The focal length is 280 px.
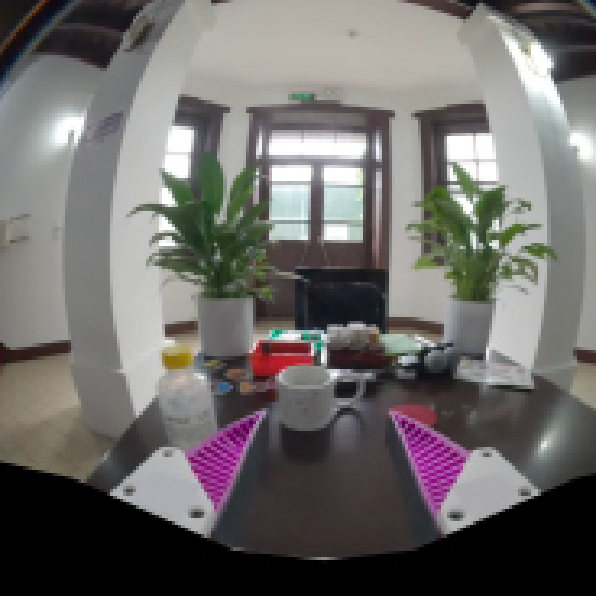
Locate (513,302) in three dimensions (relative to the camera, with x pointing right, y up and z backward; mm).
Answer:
(1167, -21, -1218)

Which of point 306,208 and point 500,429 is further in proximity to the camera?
point 306,208

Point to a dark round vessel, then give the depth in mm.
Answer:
[357,348], 695 mm

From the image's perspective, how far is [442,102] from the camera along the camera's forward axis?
271.7 centimetres

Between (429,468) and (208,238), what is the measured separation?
0.635m

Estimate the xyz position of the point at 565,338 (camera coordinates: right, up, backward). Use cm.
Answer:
(145.4, -21.8, -100.3)

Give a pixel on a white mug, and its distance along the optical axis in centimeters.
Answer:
(306,396), 40.1 centimeters

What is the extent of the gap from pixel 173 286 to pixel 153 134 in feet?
7.580

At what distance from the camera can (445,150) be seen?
3.044 m

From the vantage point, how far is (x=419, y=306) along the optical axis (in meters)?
3.530

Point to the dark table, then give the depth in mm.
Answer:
[319, 493], 276 mm

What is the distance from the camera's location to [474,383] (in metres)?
0.524

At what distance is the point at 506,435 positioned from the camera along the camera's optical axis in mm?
323

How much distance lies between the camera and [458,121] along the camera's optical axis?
2.769 metres

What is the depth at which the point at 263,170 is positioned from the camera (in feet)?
11.850

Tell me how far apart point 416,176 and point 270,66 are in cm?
234.5

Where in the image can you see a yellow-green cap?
(176,357)

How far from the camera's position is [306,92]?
3066mm

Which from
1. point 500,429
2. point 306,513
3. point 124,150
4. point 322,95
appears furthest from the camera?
point 322,95

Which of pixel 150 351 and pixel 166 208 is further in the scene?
pixel 150 351

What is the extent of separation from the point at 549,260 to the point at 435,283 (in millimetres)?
2475
